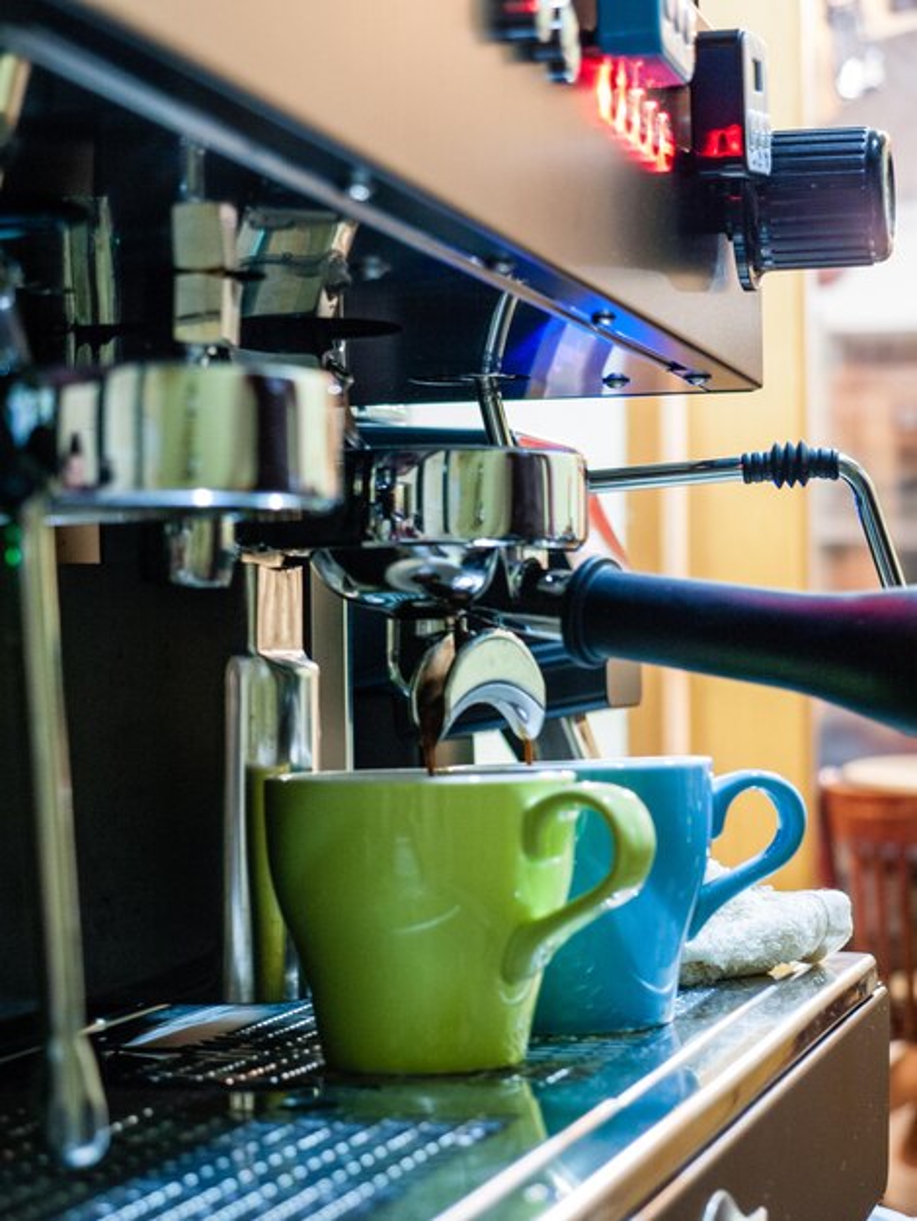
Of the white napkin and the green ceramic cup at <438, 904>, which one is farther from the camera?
Between the green ceramic cup at <438, 904> and the white napkin, the object deeper in the scene is the white napkin.
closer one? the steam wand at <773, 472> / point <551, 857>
Of the steam wand at <773, 472> and point <551, 857>, the camera is closer to point <551, 857>.
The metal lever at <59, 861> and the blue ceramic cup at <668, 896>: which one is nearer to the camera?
In this photo, of the metal lever at <59, 861> and the blue ceramic cup at <668, 896>, the one closer to the camera is the metal lever.
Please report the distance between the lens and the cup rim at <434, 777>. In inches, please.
The cup rim at <434, 777> sits 33.2 inches from the camera.
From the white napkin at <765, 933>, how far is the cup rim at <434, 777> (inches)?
The direct distance between the white napkin at <765, 933> and the cup rim at <434, 777> works out to 6.7 inches.
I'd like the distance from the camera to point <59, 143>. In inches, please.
The distance from the camera to point <59, 143> is 27.9 inches.
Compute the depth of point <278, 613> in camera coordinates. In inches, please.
From the lens, point <278, 613> is about 37.0 inches away.
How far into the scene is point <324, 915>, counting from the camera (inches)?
The estimated depth of point <324, 915> from the camera is 32.2 inches.
